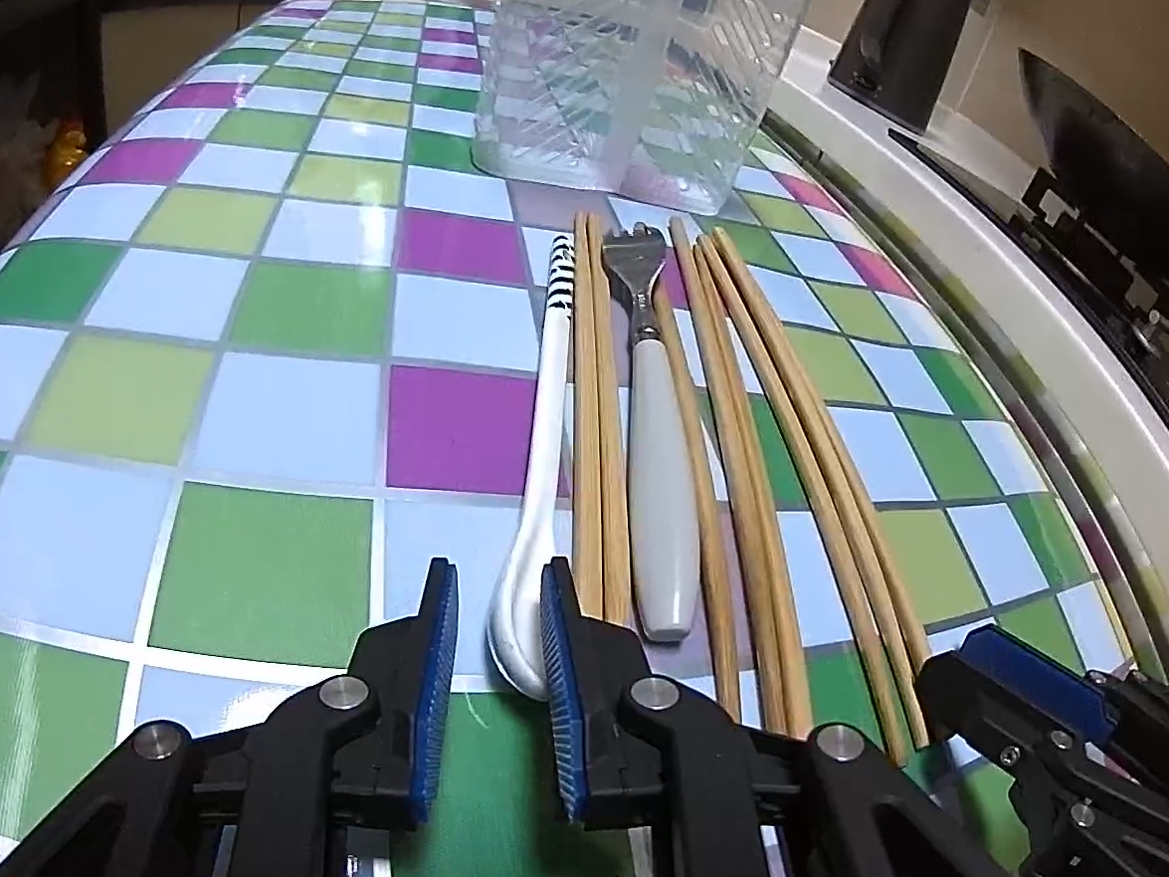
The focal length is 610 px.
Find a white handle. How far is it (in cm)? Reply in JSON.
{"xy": [663, 528], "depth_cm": 14.4}
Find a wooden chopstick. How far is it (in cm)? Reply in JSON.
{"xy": [712, 558], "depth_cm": 14.6}
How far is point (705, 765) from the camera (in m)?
0.062
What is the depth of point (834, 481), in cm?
17.6
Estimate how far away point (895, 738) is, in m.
0.118
